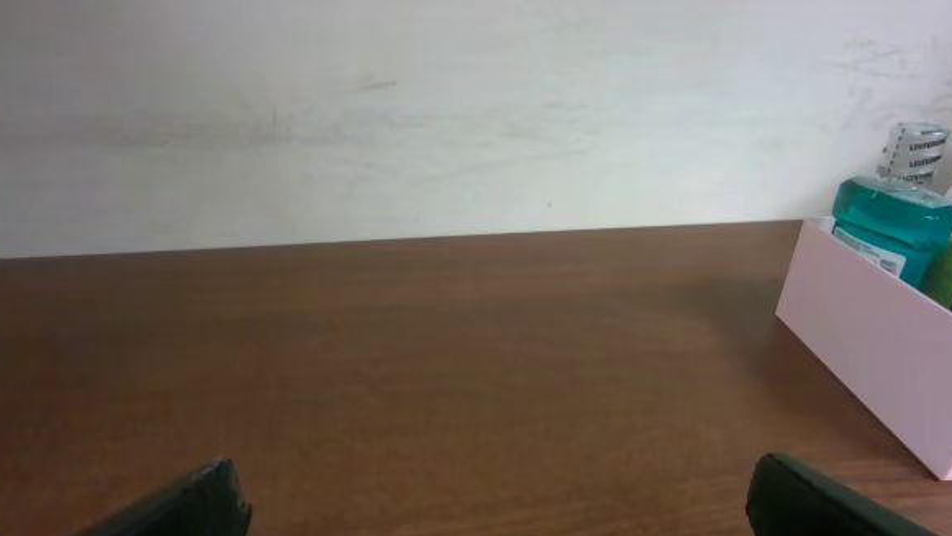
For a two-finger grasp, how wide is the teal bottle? 5.3 centimeters
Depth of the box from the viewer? 31.3 centimeters
